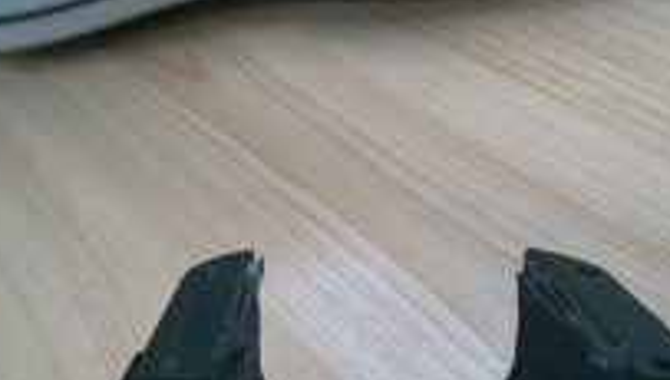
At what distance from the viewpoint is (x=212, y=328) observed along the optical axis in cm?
8.1

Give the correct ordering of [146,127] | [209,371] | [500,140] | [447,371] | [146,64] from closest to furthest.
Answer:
[209,371] < [447,371] < [500,140] < [146,127] < [146,64]

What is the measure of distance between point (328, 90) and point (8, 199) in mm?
100

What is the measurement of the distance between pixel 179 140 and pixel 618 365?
0.539ft

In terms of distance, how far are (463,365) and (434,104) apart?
0.084 metres

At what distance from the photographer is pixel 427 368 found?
150mm

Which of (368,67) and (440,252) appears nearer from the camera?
(440,252)

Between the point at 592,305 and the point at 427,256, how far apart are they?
0.282 feet

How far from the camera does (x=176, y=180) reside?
0.204 metres

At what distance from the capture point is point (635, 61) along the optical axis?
205 mm

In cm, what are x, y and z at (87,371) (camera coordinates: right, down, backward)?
(-5.8, 4.3, -16.5)

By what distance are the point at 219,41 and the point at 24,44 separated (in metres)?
0.066

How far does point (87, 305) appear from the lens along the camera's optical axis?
179mm

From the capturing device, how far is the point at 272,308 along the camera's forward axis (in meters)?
0.168

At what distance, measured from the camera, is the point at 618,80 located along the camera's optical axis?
201 millimetres

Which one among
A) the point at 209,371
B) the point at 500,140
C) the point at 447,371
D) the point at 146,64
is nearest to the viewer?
the point at 209,371

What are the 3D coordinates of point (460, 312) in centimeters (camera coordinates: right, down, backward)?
(2.8, 2.7, -15.9)

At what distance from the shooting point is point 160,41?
0.828ft

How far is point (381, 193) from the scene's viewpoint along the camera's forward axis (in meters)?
0.187

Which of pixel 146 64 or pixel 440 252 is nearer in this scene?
pixel 440 252

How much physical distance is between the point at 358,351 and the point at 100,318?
0.066 m

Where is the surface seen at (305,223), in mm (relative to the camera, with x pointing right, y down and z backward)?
(-8, 9, -185)

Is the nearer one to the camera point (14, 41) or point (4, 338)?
point (4, 338)
